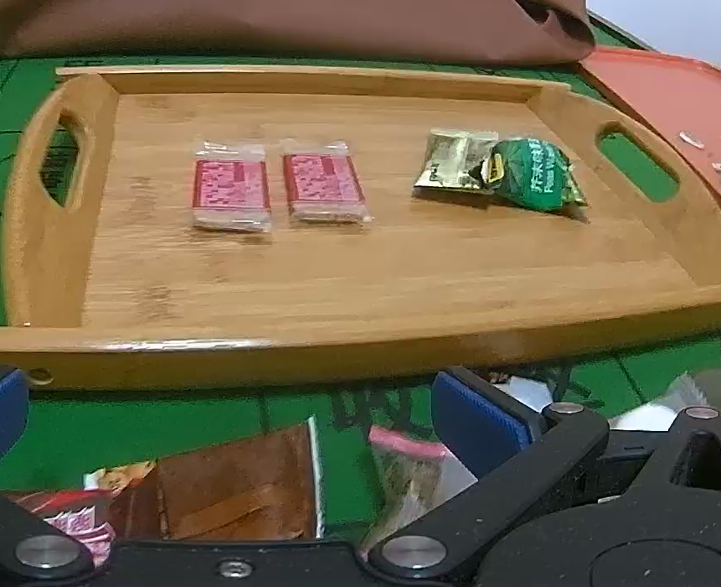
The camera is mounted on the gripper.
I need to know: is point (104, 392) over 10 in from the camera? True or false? false
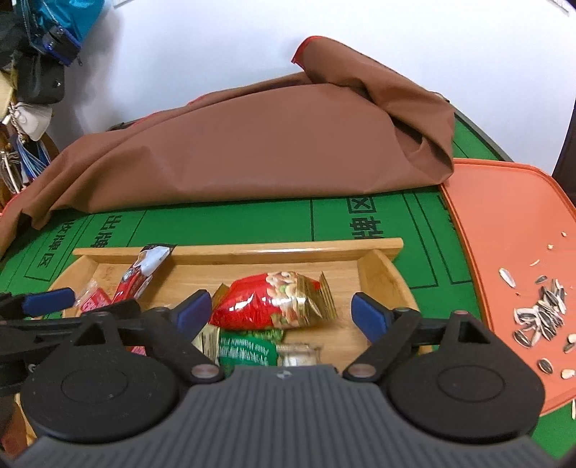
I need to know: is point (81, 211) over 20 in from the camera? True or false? false
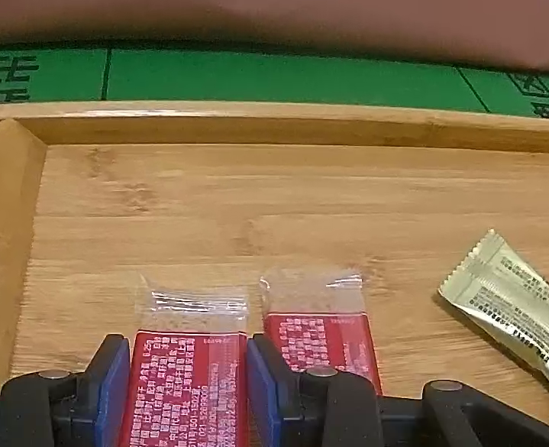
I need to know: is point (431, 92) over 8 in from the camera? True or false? true
